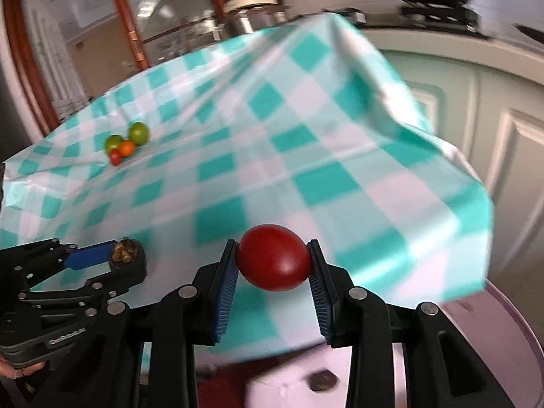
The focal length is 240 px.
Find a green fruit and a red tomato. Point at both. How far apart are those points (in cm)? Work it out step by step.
Green fruit: at (139, 132), depth ≈ 51.2 cm
Red tomato: at (271, 256), depth ≈ 10.6 cm
Gap in the image plane ≈ 36.2 cm
Depth gap = 51.2 - 10.6 = 40.6 cm
Total distance = sqrt(gap in the image plane^2 + depth gap^2) = sqrt(36.2^2 + 40.6^2) = 54.4 cm
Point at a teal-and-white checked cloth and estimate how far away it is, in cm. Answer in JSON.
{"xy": [293, 125], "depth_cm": 36.1}
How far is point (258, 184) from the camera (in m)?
0.272
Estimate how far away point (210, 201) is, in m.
0.272
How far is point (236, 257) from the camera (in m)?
0.116
